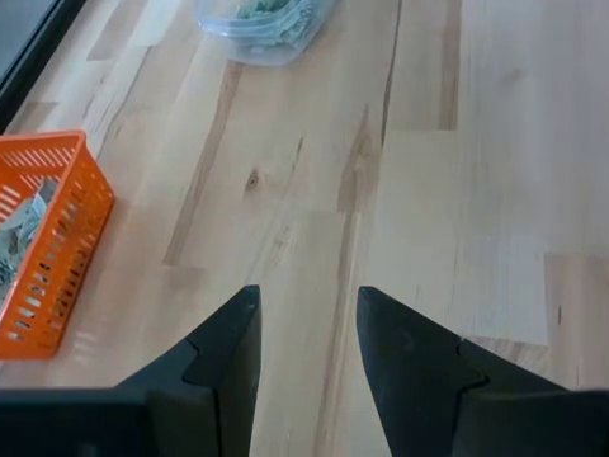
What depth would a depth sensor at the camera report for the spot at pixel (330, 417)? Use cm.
20.1 centimeters
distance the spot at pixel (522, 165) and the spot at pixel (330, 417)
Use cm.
17.4 centimeters
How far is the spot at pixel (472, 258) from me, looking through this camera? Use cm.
22.3 centimeters
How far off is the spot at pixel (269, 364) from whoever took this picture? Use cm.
21.9 centimeters
